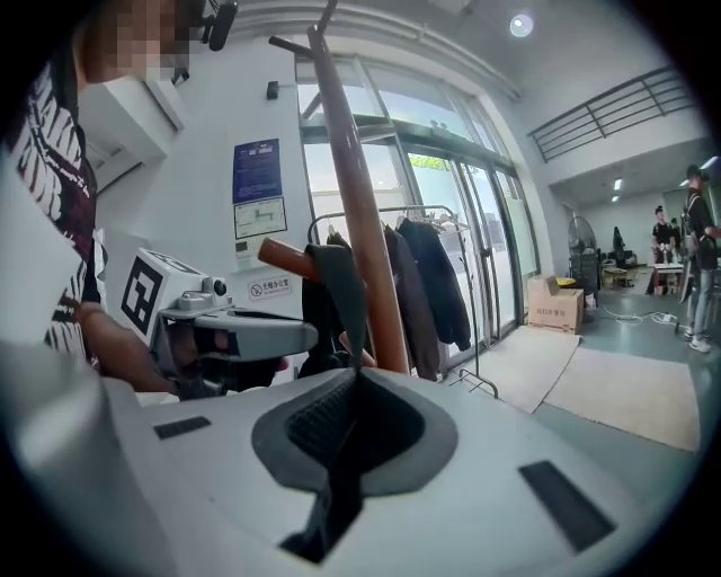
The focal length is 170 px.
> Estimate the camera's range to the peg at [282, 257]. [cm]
10.9 cm.
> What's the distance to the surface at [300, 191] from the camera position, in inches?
34.8 in.
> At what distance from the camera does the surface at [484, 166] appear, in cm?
183.8 cm.
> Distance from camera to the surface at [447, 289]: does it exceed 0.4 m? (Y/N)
Y.
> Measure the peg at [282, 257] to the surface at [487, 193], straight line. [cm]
276.6 cm.
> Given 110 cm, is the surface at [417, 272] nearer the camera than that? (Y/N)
Y.
